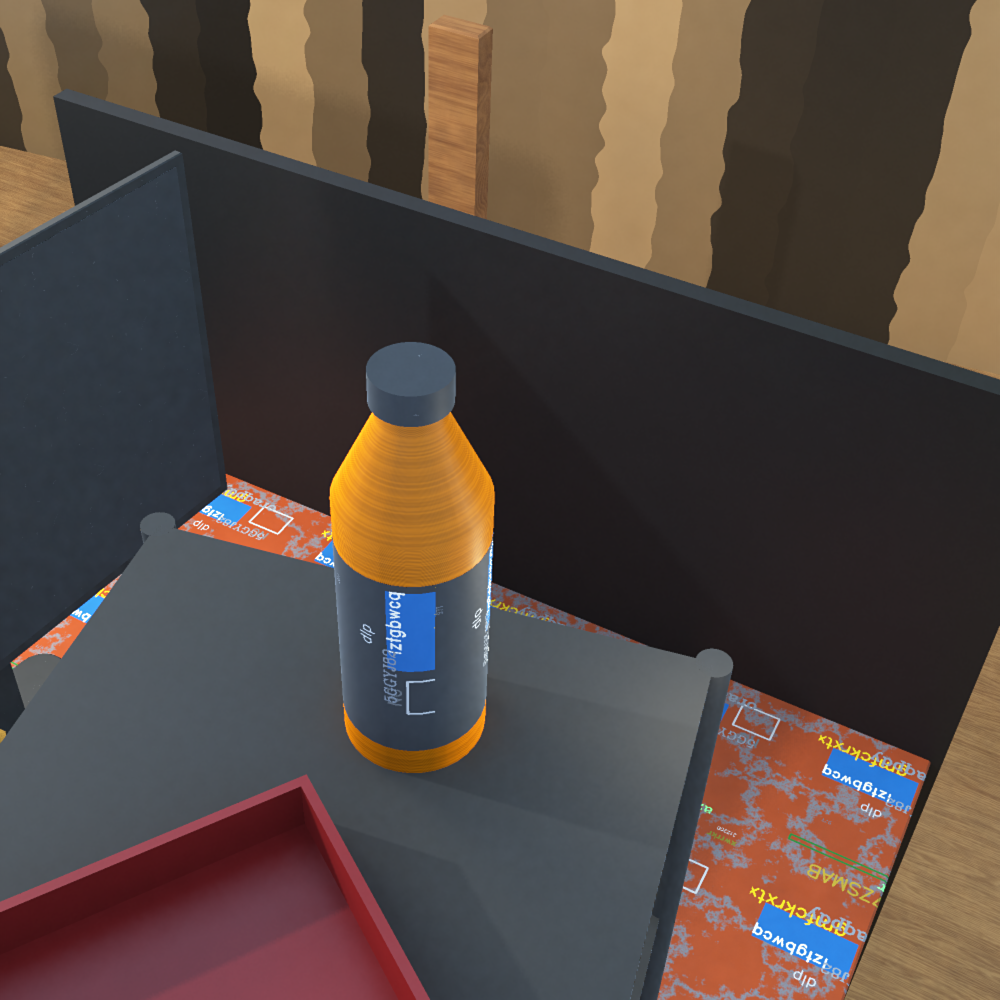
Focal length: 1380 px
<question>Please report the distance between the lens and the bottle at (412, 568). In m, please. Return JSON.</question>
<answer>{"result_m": 0.48}</answer>
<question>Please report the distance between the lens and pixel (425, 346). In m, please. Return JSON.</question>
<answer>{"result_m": 0.47}</answer>
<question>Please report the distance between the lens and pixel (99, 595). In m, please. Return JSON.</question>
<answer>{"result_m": 1.46}</answer>
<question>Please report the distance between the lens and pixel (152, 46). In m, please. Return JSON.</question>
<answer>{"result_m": 3.47}</answer>
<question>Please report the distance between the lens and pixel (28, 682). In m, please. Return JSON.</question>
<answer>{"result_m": 1.36}</answer>
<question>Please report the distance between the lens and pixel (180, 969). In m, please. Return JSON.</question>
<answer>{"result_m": 0.50}</answer>
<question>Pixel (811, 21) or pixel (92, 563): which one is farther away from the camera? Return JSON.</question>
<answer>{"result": "pixel (811, 21)"}</answer>
